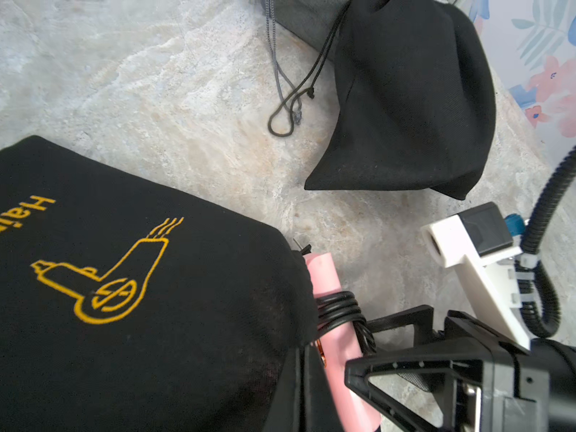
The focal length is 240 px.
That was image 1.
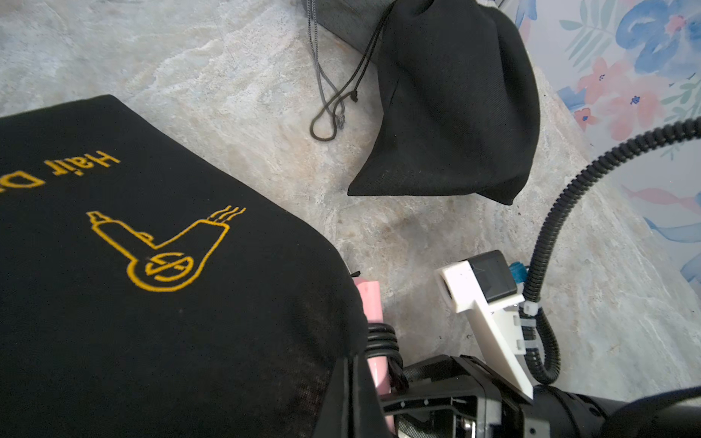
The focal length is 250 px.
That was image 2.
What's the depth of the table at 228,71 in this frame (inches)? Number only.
11.0
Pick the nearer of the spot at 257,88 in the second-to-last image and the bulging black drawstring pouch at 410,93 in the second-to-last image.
bulging black drawstring pouch at 410,93 in the second-to-last image
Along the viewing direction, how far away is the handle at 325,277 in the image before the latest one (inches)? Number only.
7.8
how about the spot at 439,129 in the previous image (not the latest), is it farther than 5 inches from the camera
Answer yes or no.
yes
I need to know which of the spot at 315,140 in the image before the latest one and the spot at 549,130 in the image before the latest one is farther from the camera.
spot at 549,130 in the image before the latest one
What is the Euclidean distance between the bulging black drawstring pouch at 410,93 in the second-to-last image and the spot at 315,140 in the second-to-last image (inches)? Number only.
4.5
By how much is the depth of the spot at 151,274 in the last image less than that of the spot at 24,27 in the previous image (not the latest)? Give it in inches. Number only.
3.0
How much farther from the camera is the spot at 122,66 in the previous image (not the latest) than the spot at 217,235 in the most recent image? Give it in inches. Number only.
2.5
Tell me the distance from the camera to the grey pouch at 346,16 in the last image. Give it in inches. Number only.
12.2
